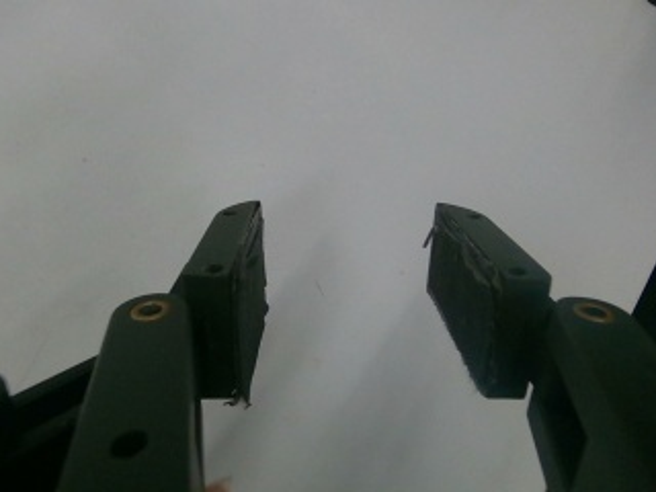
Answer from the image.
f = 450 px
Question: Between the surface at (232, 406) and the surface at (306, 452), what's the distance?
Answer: Approx. 0.027 metres.

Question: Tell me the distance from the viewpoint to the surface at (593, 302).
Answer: Approx. 0.078 metres.

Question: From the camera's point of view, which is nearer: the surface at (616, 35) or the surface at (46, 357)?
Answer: The surface at (46, 357).

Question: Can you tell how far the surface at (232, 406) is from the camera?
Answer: Approx. 0.138 metres.

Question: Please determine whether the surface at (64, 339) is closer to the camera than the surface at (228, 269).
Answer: No.

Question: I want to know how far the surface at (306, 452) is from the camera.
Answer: Approx. 0.139 metres.

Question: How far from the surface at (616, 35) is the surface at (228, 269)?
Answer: Approx. 0.234 metres.

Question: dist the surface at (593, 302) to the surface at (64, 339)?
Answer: Approx. 0.141 metres.

